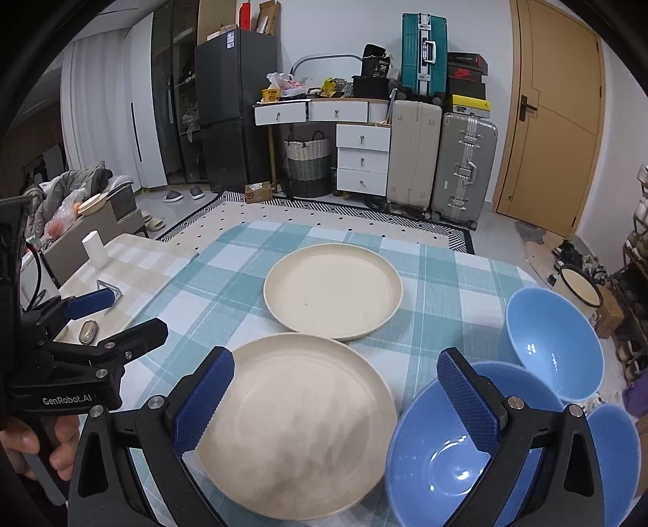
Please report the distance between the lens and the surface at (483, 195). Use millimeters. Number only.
1492
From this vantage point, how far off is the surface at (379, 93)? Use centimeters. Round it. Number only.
139
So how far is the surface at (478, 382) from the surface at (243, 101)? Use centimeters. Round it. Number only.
231
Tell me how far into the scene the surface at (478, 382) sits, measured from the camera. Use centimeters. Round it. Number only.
8
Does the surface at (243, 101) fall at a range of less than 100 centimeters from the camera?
nope
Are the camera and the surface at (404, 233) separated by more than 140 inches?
nope
